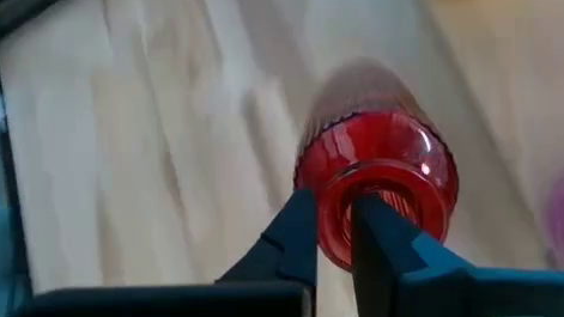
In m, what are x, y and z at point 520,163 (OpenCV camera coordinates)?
(0.155, 0.003, 0.248)

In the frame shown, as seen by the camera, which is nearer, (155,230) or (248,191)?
(248,191)

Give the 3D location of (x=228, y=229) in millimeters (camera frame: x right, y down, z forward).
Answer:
(-51, 67, 376)

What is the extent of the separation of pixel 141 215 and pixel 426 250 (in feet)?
1.278

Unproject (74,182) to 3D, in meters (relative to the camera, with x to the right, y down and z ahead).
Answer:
(-0.238, 0.027, 0.455)

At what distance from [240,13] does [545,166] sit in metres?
0.295

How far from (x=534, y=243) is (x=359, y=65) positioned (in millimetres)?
193

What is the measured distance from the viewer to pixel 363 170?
0.354ft

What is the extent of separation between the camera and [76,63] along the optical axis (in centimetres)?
46.7

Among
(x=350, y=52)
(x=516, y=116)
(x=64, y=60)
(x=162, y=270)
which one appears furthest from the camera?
(x=64, y=60)

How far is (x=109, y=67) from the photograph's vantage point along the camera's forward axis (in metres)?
0.446

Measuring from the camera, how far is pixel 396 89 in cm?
32.2

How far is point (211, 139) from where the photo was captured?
389mm

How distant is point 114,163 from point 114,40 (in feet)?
0.469

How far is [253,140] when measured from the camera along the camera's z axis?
14.62 inches

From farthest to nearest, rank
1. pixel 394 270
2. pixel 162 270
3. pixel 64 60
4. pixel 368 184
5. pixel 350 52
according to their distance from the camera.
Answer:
pixel 64 60 → pixel 162 270 → pixel 350 52 → pixel 368 184 → pixel 394 270

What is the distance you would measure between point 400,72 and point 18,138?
1.536 feet

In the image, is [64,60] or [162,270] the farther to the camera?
[64,60]

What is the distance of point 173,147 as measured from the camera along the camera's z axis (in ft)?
1.332

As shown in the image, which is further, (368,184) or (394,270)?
(368,184)

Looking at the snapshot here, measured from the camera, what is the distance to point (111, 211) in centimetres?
43.1

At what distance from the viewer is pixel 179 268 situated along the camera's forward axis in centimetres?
39.4

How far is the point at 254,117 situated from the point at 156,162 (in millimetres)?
121
